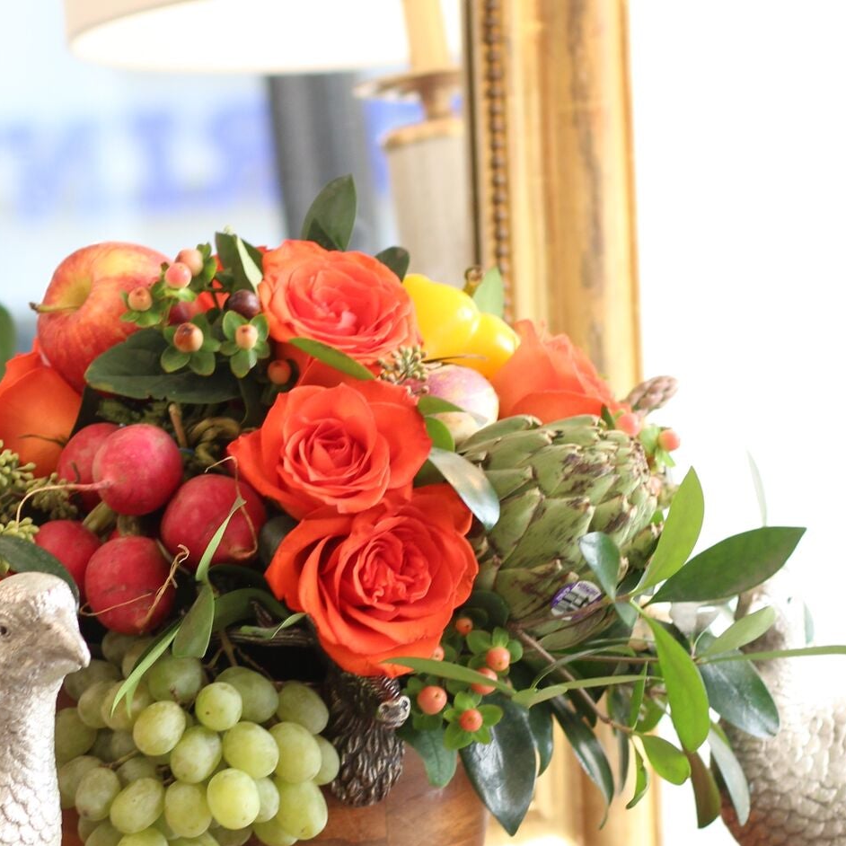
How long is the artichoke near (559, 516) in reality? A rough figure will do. About 93mm.
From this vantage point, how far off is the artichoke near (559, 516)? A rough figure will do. About 1012mm.
